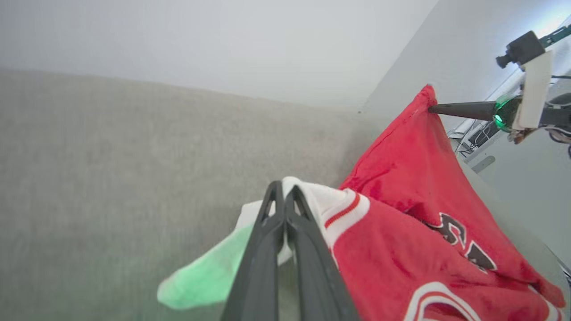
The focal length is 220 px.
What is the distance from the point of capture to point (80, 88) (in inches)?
8.97

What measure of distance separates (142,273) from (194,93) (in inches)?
8.99

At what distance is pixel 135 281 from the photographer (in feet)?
0.418

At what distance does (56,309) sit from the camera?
0.345ft

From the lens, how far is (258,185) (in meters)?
0.214

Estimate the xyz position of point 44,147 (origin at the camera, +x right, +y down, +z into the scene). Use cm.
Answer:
(-18.9, -0.6, 16.5)

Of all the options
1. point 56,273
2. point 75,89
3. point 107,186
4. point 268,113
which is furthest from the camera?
point 268,113

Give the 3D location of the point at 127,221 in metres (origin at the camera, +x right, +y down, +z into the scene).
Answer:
(-0.108, 0.047, 0.149)

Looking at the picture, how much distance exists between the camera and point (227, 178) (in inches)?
8.17

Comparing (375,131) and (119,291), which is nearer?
(119,291)

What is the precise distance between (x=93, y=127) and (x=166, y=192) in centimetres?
10.0

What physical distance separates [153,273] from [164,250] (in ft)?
0.047

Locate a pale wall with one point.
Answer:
(223, 36)

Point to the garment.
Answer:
[401, 231]

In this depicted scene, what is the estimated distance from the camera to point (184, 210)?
17.0 centimetres

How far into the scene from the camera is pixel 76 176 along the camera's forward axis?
6.22 inches

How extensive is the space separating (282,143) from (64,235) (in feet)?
0.696

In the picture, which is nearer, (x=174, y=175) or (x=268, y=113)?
(x=174, y=175)

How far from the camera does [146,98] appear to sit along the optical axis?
0.254m
